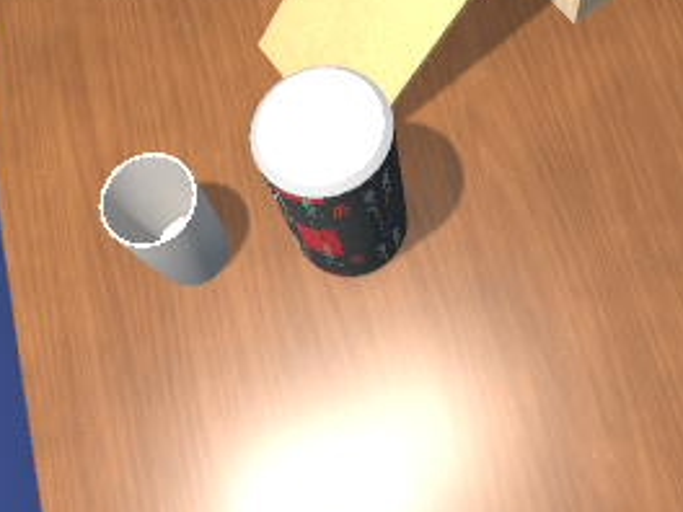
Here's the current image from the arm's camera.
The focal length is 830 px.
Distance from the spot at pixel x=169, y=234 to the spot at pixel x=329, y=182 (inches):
6.7 in
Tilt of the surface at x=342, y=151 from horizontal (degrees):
0°
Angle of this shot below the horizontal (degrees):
69°
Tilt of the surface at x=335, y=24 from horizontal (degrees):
42°
